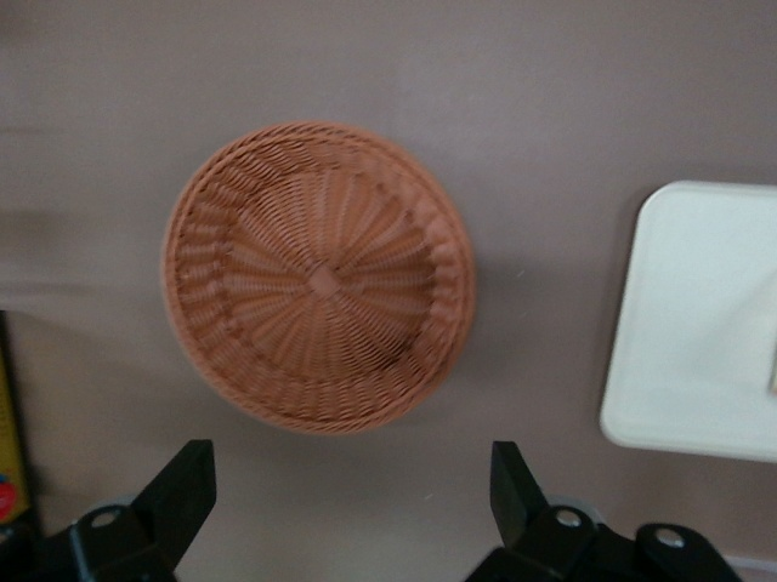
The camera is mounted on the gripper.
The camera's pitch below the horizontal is 75°.
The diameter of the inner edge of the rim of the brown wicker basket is 272 mm.
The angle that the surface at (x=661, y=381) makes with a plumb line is 90°.
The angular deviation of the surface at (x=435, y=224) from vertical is 30°.
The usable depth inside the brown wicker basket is 45 mm.
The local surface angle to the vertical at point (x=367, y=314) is 89°.
